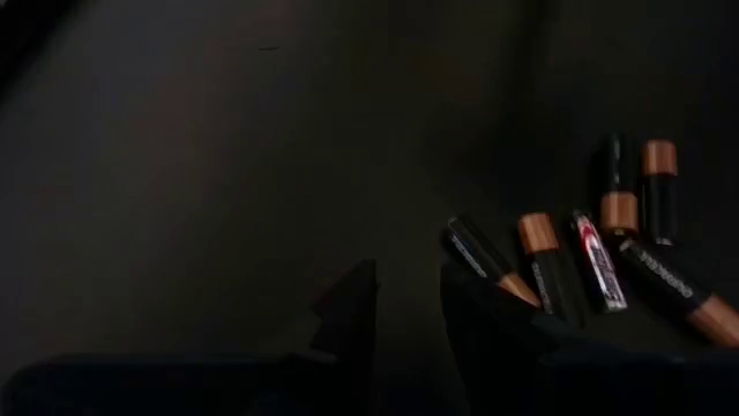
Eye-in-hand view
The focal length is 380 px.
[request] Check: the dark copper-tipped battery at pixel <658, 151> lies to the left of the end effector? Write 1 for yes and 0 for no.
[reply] 0
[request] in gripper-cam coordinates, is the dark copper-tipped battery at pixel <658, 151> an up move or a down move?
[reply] up
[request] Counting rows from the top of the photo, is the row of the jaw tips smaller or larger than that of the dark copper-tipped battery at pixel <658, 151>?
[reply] larger
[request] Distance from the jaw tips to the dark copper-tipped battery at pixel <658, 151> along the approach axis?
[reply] about 0.070 metres
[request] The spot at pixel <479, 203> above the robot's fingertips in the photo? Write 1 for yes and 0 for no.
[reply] 1
